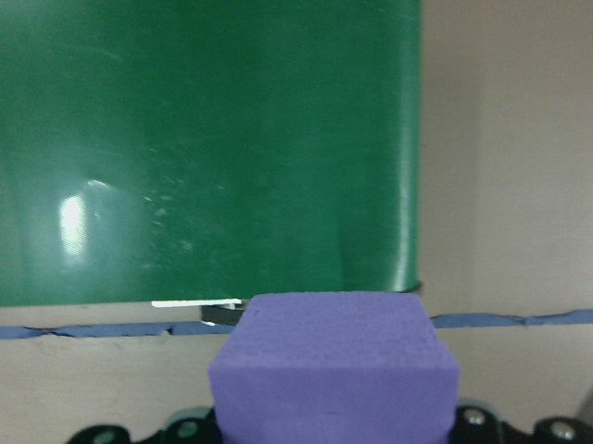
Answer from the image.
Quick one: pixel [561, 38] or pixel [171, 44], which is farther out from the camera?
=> Pixel [561, 38] is deeper.
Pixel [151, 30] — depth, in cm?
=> Looks like 18.8 cm.
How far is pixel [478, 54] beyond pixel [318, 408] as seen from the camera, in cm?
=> 14.1 cm.
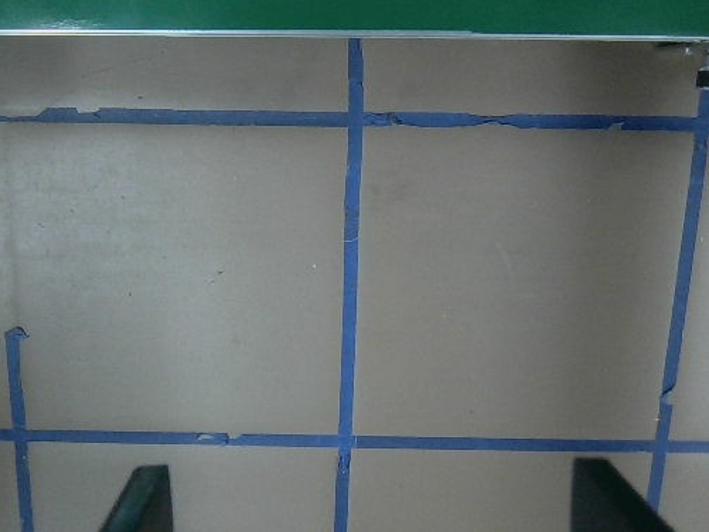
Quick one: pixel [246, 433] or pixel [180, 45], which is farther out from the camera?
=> Pixel [246, 433] is deeper.
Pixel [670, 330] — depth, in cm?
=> Looks like 49.5 cm.
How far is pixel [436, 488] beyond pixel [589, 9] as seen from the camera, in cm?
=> 14.9 cm.
